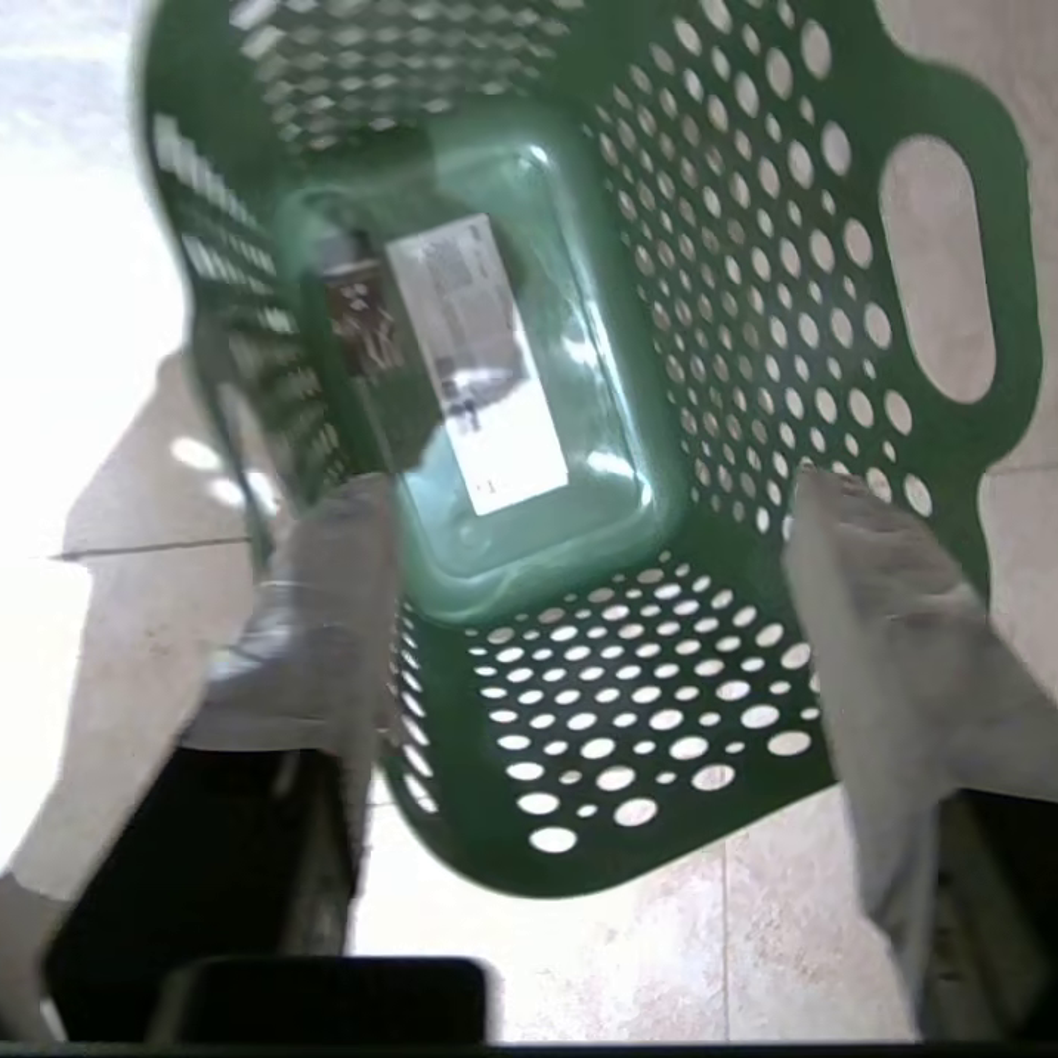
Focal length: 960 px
the white tag grip opening: 7 centimetres
foreground pick, the white tag vs the laundry basket: the laundry basket
est. length of the white tag: 20 centimetres
